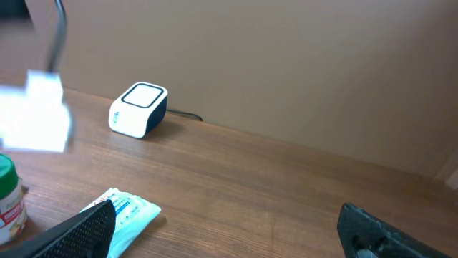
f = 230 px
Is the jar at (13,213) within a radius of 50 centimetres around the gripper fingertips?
Yes
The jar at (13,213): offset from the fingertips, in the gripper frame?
22.3 centimetres left, 11.0 centimetres down, 10.8 centimetres forward
